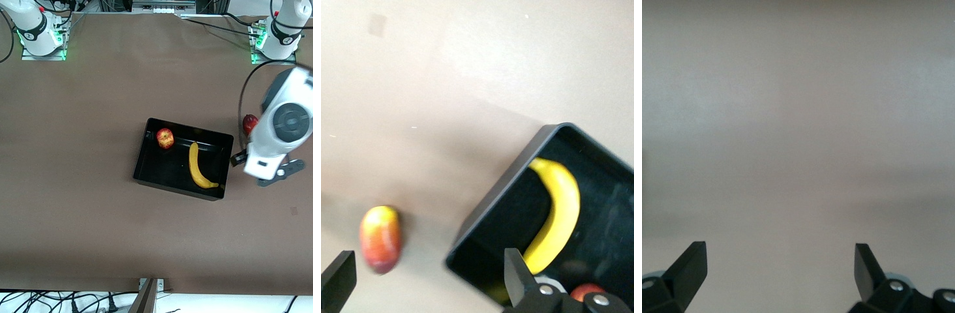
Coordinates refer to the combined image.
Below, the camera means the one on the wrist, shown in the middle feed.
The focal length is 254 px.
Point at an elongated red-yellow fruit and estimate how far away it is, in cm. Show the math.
Pixel: (380, 237)
Opposite edges: (381, 206), (381, 273)
Apparent span = 273 − 206 = 67 px
Physical span ≈ 11.5 cm
Depth = focal length × physical span ÷ apparent span = 254 × 11.5 ÷ 67 = 43.6 cm
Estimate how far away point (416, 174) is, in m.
0.424
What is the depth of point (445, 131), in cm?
39.8
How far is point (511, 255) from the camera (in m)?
0.138
